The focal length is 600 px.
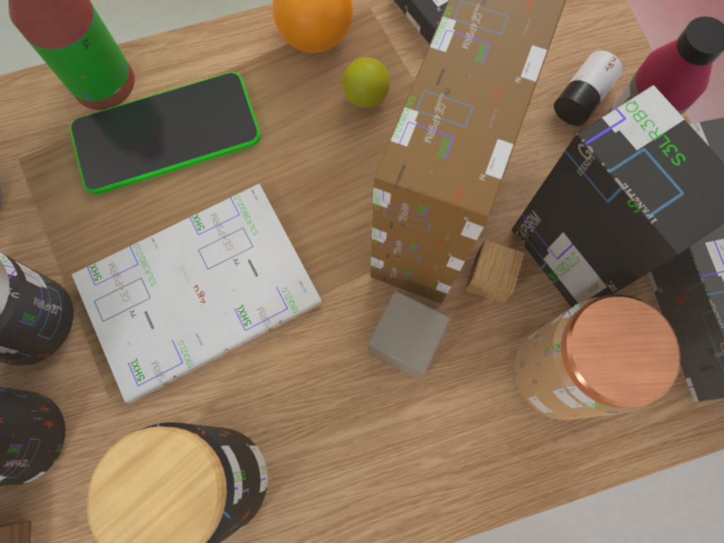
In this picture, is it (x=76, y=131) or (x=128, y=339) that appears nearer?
(x=128, y=339)

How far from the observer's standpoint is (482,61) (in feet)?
1.10

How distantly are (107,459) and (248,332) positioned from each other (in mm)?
172

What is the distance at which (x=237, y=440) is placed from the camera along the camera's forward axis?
1.350 feet

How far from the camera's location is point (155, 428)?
1.092ft

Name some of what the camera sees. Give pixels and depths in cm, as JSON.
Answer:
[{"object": "block", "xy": [408, 335], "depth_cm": 44.5}, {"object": "jar", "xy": [599, 360], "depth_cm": 35.9}]

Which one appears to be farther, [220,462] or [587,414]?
[587,414]

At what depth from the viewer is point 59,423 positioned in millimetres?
461

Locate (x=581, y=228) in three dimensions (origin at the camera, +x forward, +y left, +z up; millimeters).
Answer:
(413, -152, 30)

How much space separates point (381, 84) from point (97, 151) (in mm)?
258

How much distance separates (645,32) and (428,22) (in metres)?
1.04

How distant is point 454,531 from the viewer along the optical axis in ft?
1.48

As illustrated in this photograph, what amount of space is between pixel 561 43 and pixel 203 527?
0.52 metres

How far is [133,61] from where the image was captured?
22.34 inches

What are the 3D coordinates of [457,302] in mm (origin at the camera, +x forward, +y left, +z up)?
(501, -80, -26)

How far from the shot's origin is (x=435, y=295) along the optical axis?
480mm

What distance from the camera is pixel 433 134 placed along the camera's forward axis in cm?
32.2
